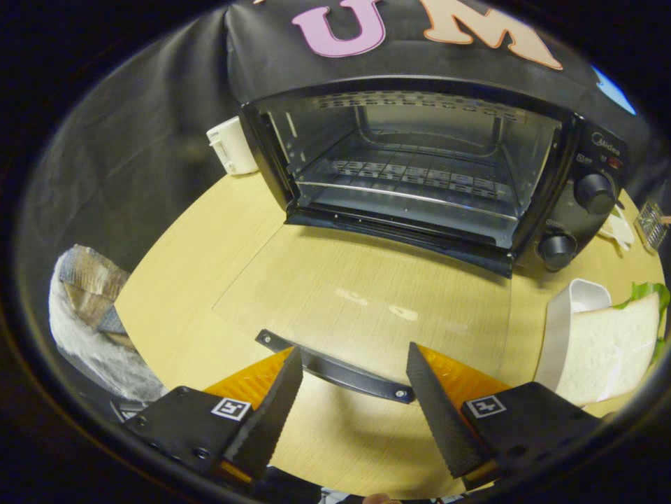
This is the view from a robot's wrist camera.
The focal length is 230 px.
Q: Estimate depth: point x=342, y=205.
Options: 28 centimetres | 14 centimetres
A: 28 centimetres
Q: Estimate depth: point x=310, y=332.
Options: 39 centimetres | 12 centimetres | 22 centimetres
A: 22 centimetres
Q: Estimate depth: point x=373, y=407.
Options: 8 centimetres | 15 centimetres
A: 15 centimetres
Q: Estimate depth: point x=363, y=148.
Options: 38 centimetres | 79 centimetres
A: 38 centimetres
